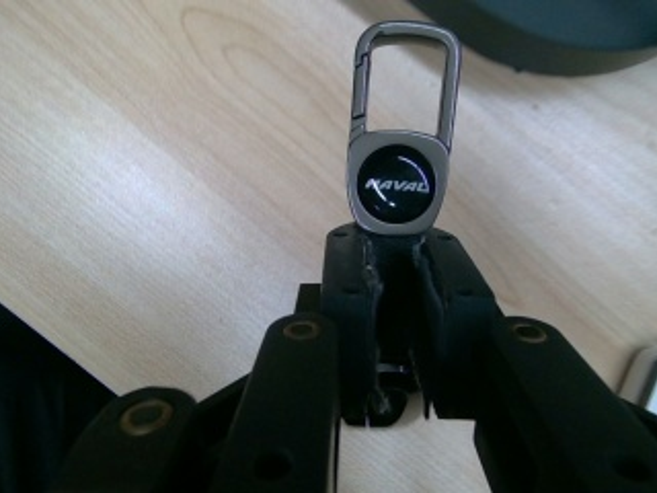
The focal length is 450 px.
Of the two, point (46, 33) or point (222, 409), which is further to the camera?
point (46, 33)

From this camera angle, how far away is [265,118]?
17.5cm

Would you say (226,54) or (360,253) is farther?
(226,54)

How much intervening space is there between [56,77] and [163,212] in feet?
0.22

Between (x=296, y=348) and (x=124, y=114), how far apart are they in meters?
0.15

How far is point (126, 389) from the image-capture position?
0.615 feet

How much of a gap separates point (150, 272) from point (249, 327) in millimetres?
45

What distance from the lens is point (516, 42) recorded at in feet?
0.48

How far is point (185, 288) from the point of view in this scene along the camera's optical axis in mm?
183

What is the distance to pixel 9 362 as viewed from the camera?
0.635 ft

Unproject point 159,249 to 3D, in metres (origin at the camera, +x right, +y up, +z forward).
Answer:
(-0.068, -0.001, 0.182)

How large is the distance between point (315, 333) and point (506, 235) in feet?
0.42

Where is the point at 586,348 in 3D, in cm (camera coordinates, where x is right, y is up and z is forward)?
(10.4, -4.1, 17.4)

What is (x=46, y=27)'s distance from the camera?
0.18 meters

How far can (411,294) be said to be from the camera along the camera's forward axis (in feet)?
0.29

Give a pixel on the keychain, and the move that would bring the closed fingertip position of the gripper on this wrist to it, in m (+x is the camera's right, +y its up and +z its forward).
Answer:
(401, 155), offset (-0.002, 0.022, -0.035)

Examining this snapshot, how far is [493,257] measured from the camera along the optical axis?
17.4 centimetres

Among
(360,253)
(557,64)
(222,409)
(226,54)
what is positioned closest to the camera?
(222,409)
